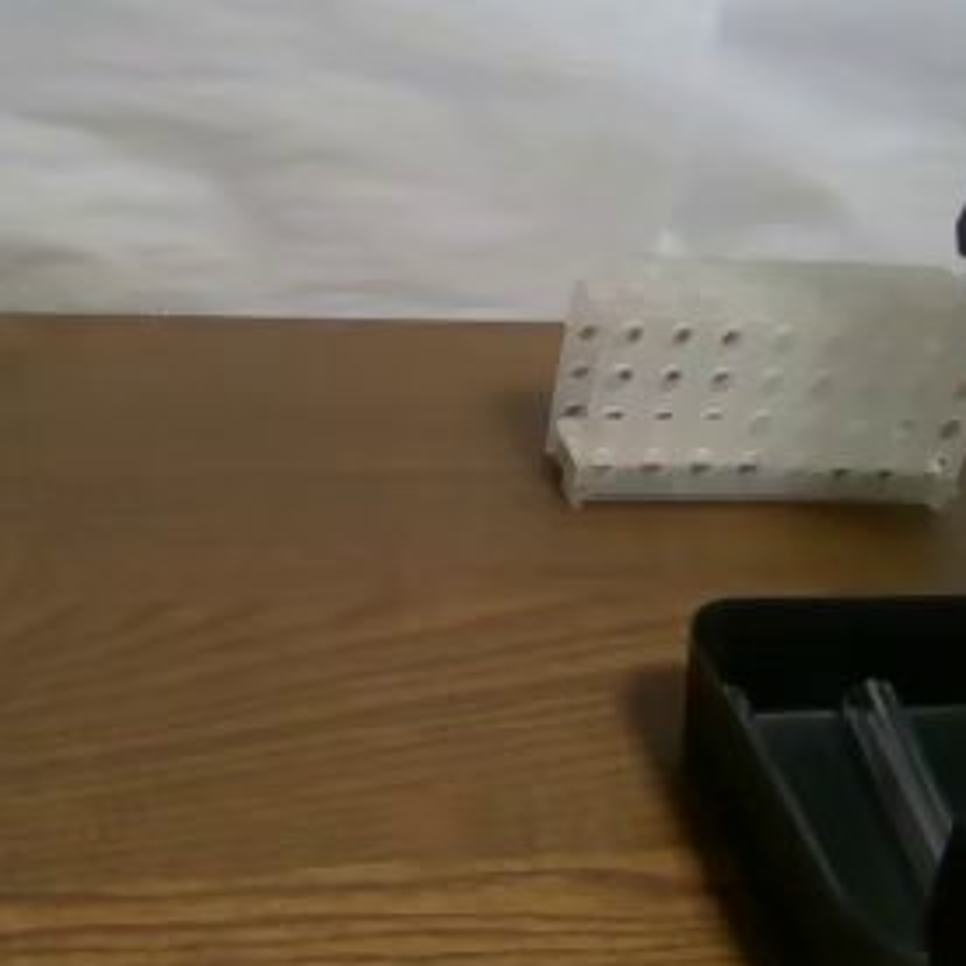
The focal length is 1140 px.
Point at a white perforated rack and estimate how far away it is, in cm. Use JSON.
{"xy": [778, 379], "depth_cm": 48.2}
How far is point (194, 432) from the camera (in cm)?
51.8
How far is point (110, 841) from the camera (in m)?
0.314
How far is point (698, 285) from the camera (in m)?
0.473
